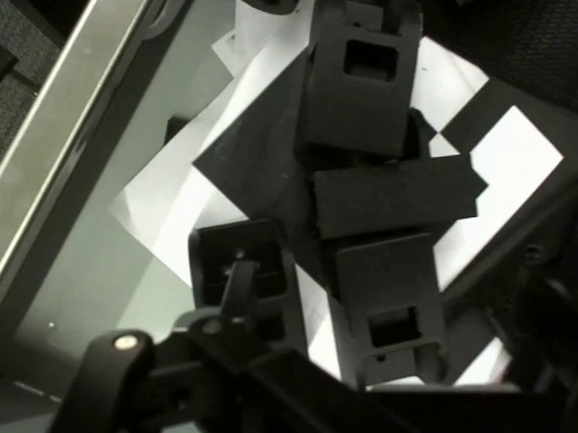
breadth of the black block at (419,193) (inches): 1.2
